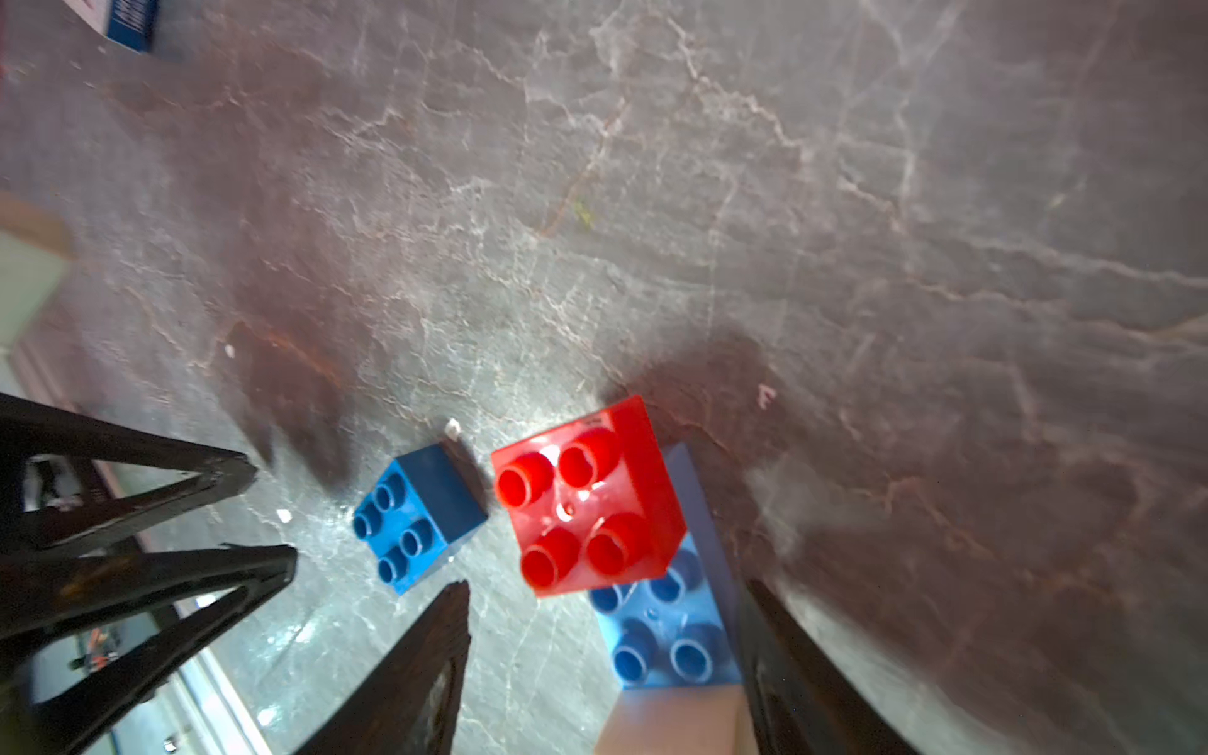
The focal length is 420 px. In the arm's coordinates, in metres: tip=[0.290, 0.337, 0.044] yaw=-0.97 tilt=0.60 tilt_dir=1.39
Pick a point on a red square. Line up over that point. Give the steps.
Red square: at (587, 497)
Going straight down, the gripper lands at: (618, 588)
Error right in the picture ≈ -0.002 m
Error up in the picture ≈ 0.026 m
Picture right, in the arm's axes = (cos(yaw), sin(yaw)) = (cos(-0.97), sin(-0.97)) = (0.565, -0.825)
Picture up, in the arm's axes = (-sin(yaw), cos(yaw)) = (0.825, 0.565)
Move = error right · picture right + error up · picture up = -0.002 · (0.565, -0.825) + 0.026 · (0.825, 0.565) = (0.020, 0.016) m
Target = tip + move = (0.290, 0.337) + (0.020, 0.016) = (0.310, 0.353) m
Length of the move = √(0.020² + 0.016²) = 0.026 m
Lined up to begin with (within 0.02 m)? 0.026 ≥ 0.02, so no
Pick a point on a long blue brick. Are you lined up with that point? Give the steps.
Long blue brick: at (667, 628)
Going straight down, the gripper lands at: (618, 588)
Error right in the picture ≈ 0.012 m
Error up in the picture ≈ -0.007 m
Picture right, in the arm's axes = (cos(yaw), sin(yaw)) = (cos(-0.97), sin(-0.97)) = (0.565, -0.825)
Picture up, in the arm's axes = (-sin(yaw), cos(yaw)) = (0.825, 0.565)
Move = error right · picture right + error up · picture up = 0.012 · (0.565, -0.825) + (-0.007) · (0.825, 0.565) = (0.001, -0.014) m
Target = tip + move = (0.290, 0.337) + (0.001, -0.014) = (0.291, 0.323) m
Length of the move = √(0.001² + (-0.014)²) = 0.014 m
Lined up (within 0.02 m)? 0.014 < 0.02, so yes
